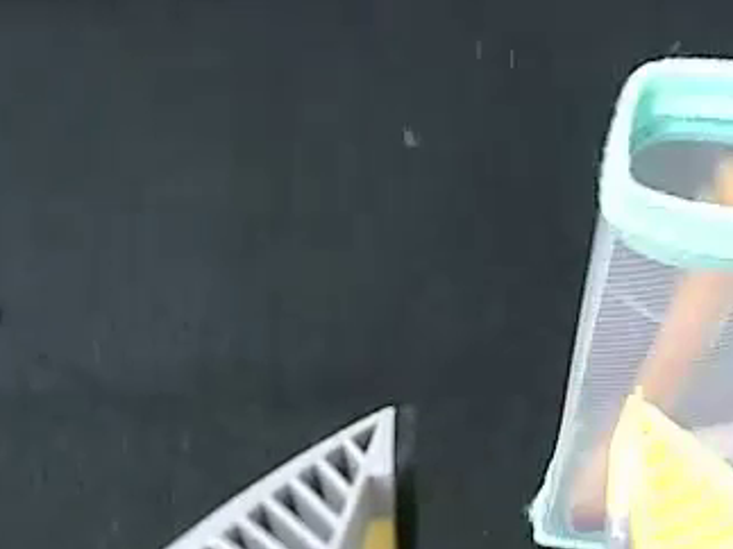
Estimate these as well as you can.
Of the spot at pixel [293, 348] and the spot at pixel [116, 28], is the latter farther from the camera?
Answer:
Yes
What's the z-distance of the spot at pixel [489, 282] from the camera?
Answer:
Looks like 395 millimeters.
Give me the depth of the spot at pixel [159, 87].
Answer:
The camera is 451 millimeters from the spot at pixel [159, 87].
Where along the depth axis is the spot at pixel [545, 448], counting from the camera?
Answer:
364 millimeters.
